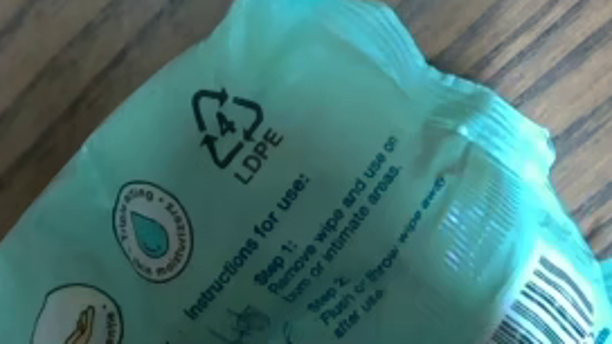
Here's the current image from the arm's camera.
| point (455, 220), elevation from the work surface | 2.5 cm |
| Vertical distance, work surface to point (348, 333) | 2.5 cm |
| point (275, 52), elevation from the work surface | 2.0 cm |
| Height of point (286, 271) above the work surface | 2.4 cm |
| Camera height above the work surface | 10.6 cm |
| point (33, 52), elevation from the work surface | 0.0 cm |
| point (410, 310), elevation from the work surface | 2.6 cm |
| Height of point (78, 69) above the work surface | 0.0 cm |
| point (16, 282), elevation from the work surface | 1.6 cm |
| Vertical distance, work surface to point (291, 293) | 2.4 cm |
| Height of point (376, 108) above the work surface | 2.2 cm |
